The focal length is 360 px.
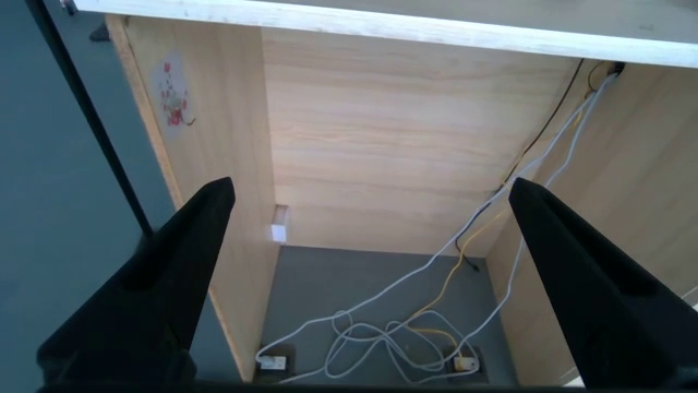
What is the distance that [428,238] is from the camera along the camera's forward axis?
47.84 inches

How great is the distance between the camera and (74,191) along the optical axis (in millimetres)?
1237

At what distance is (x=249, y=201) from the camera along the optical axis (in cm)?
74.4

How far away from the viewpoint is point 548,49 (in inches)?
10.12

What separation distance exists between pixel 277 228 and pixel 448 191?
503mm

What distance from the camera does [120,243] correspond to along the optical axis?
109.7cm

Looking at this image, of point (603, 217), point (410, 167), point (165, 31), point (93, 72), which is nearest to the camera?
point (165, 31)

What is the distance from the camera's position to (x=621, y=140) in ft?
2.418

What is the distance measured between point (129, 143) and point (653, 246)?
60.43 inches

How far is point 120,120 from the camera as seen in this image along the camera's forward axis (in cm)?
136.1

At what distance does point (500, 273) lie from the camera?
45.96 inches

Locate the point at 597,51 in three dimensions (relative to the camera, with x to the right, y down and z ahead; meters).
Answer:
(0.175, -0.109, 0.257)

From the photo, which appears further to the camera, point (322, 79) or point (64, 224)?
point (64, 224)

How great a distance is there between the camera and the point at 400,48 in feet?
2.504

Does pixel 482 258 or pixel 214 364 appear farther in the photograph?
pixel 482 258

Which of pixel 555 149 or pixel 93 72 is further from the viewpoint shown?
pixel 93 72

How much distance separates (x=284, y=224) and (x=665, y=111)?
0.876 meters

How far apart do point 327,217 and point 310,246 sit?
0.520 ft

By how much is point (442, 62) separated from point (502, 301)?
29.78 inches

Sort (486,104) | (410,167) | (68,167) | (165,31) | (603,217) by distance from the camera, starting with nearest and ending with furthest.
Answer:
1. (165,31)
2. (603,217)
3. (486,104)
4. (410,167)
5. (68,167)

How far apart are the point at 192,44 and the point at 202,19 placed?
0.185m

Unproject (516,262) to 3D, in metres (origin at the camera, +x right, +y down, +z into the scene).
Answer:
(0.493, 0.167, 1.078)

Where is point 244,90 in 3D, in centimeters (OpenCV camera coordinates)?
(-18.4, -20.4, 64.1)
